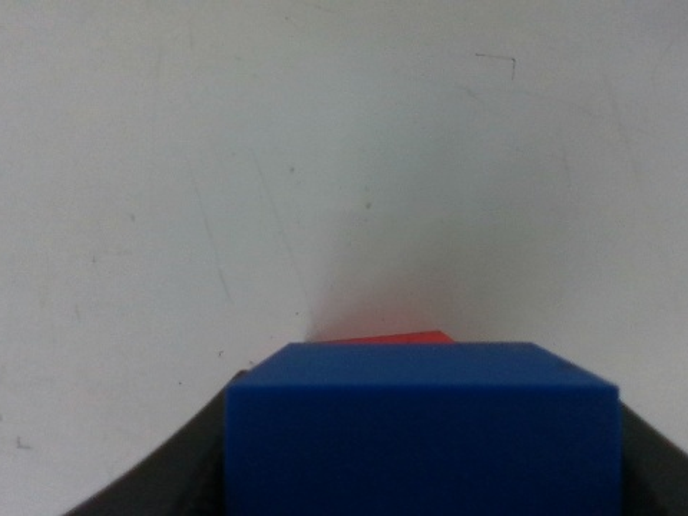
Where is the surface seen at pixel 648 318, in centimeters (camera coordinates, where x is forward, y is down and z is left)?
(23.1, 2.2, -11.0)

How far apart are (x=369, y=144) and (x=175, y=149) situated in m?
0.067

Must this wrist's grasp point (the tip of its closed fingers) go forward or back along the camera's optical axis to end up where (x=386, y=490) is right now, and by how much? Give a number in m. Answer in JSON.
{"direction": "back", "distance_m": 0.031}

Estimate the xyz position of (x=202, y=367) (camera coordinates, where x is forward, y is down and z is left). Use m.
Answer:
(0.222, 0.037, 0.048)

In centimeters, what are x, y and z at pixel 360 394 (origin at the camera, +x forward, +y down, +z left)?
(8.9, 1.9, -0.2)

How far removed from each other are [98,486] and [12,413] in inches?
1.47

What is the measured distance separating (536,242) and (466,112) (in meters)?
0.054

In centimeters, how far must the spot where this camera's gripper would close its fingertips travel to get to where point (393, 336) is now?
10.8

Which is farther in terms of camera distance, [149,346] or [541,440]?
[149,346]

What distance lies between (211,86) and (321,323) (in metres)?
0.091

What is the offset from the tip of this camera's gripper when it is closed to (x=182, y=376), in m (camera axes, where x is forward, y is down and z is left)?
(0.103, 0.007, 0.066)

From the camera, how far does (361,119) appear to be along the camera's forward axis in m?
0.232

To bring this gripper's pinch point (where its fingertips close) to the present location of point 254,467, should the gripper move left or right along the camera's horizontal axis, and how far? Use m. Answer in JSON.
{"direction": "left", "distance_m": 0.023}

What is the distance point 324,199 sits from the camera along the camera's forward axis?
0.229m

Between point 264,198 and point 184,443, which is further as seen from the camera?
point 264,198

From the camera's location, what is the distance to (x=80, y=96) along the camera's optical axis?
0.745 feet

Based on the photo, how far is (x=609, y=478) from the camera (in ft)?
0.290

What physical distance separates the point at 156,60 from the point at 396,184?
94 mm

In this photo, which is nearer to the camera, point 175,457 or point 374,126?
point 175,457

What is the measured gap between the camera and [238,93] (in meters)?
0.230

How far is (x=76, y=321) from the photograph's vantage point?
22.1 centimetres

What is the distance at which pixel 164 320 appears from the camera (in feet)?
0.731

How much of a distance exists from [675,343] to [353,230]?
0.405ft

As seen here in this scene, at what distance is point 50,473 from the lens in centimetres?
21.8

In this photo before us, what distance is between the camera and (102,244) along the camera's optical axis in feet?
0.734
